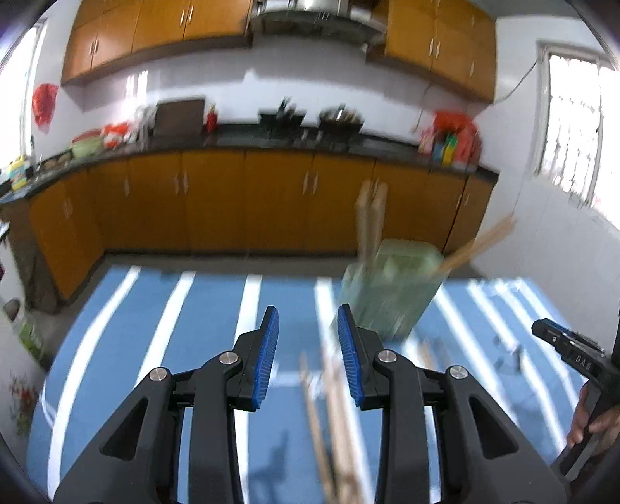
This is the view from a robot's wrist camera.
Query: which one is more distant the blue striped cloth at (202, 330) or the green holder at (391, 289)
Result: blue striped cloth
Query: Distance of the point at (169, 89) from the lens (feet)? Roughly is fine. Just the number.
Result: 4
Query: In this picture, how far from the camera is the point at (507, 278) (feet)? Roughly is fine. Just the number.
Result: 5
Query: How much is the distance from the point at (169, 89) to the point at (507, 278) (feet)? Roughly is fine. Just the number.
Result: 10
Query: Which is closest to the camera between the point at (368, 137) and the point at (300, 73)?
Result: point at (300, 73)
Query: Please report the distance between the lens and the point at (393, 167). I need it in feet. Roughly is fine. Just the number.
Result: 5
Query: In three-dimensional space, how far apart are the blue striped cloth at (202, 330) and the green holder at (391, 289) (feet)? Roughly is fine. Just the number.
Result: 1
